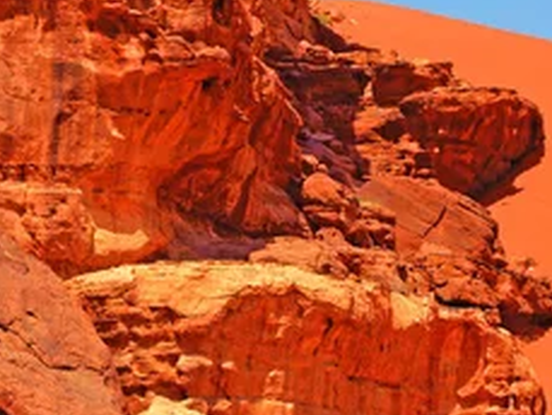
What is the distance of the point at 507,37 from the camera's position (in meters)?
42.5

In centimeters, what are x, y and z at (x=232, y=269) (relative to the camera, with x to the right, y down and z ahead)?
(-39, 56, 1568)

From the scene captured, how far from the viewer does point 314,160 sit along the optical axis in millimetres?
22380

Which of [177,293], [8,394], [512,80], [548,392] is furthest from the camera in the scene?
[512,80]

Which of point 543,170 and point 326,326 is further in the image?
point 543,170

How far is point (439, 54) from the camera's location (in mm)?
38484

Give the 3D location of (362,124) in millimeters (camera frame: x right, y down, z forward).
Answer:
(1383, -1325, 27290)

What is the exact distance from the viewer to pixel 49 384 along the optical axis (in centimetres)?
1312

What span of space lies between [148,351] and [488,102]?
14921 mm

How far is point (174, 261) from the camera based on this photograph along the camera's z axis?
644 inches

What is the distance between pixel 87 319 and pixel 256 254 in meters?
3.23

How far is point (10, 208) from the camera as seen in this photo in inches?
607

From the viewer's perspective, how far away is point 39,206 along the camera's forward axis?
15495mm

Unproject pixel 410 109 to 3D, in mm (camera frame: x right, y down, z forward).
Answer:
(2178, -1575, 27594)

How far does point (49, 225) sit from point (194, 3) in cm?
354

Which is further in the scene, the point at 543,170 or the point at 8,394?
the point at 543,170

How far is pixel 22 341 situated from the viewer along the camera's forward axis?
43.7 ft

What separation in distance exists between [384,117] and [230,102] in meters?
10.3

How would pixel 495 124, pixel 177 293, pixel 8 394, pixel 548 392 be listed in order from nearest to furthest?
pixel 8 394
pixel 177 293
pixel 548 392
pixel 495 124

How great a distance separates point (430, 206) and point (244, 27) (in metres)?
7.54

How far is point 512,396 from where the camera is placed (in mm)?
21237

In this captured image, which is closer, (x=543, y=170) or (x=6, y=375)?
(x=6, y=375)

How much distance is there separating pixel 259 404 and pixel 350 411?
1.65 meters
